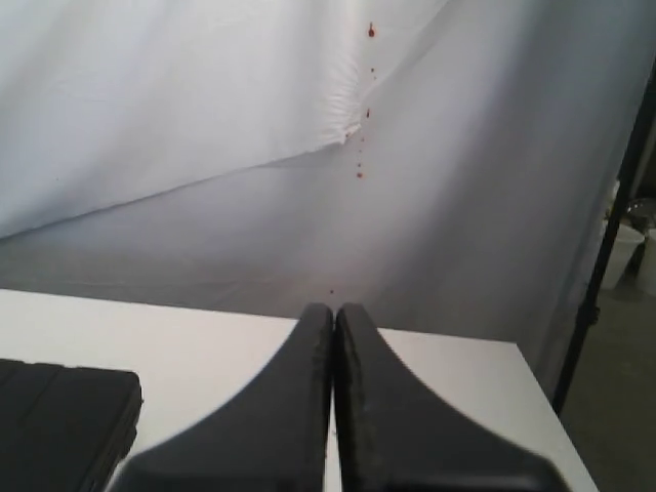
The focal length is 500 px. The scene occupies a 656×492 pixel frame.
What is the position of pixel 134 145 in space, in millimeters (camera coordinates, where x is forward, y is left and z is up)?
(902, 341, 143)

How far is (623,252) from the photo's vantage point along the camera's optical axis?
285.9 centimetres

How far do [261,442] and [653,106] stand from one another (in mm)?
1047

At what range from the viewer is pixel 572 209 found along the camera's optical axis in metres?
0.993

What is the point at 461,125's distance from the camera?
92.6 cm

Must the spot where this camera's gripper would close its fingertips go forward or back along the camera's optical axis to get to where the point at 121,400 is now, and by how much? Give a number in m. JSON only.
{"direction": "forward", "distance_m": 0.343}

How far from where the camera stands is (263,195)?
3.135 feet

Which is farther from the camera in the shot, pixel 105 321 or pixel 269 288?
pixel 269 288

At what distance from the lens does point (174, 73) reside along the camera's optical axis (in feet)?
2.835

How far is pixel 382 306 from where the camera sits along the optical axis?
3.482 feet

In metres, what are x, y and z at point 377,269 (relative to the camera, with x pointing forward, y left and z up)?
(1.027, -0.103, -0.089)

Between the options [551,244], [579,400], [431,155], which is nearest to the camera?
[431,155]

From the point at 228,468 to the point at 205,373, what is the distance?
582mm

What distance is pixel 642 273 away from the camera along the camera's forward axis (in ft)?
10.026

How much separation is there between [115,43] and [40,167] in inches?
10.28

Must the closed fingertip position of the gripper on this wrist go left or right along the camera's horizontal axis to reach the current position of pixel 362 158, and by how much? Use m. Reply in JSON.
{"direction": "right", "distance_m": 0.064}

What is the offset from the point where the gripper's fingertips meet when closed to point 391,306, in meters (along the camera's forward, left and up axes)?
(0.942, -0.133, -0.138)

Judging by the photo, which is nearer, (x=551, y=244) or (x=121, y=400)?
(x=121, y=400)

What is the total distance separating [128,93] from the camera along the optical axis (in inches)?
34.26

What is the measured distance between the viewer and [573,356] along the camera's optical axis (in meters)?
1.001

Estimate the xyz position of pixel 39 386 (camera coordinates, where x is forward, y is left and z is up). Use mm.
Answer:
(463, 261, -146)

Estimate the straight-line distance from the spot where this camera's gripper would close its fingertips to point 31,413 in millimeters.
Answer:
421

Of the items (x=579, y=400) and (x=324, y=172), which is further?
(x=579, y=400)

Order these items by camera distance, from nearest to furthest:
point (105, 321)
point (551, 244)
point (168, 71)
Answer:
point (105, 321)
point (168, 71)
point (551, 244)

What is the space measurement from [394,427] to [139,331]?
0.649 meters

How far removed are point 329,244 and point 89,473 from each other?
657 mm

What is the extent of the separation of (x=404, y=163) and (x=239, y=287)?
413mm
